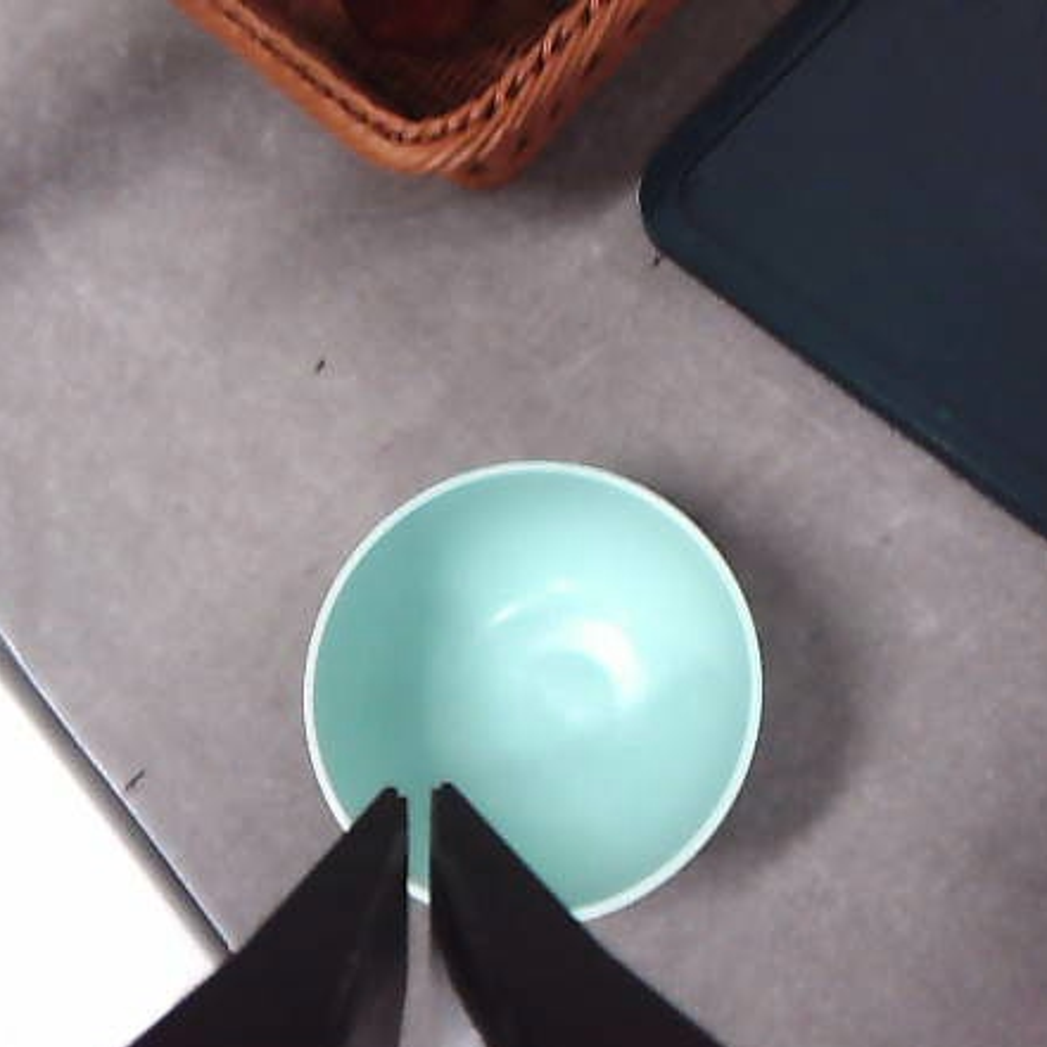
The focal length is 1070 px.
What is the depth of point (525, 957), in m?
0.083
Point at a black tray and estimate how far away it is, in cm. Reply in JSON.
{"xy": [912, 188], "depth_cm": 33.5}
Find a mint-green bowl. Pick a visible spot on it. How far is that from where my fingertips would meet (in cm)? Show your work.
Where the fingertips would meet: pixel (421, 823), depth ≈ 12.3 cm
Mint-green bowl: pixel (532, 642), depth ≈ 33.5 cm
Forward = object depth − fingertip depth = 33.5 − 12.3 = 21.2 cm
Right of the fingertips ≈ 3.7 cm
Down from the fingertips ≈ -0.6 cm
Straight-line distance = √(forward² + right² + down²) = √(21.2² + 3.7² + (-0.6)²) = 21.5 cm
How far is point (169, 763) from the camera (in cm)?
36.0
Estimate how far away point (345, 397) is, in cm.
38.0
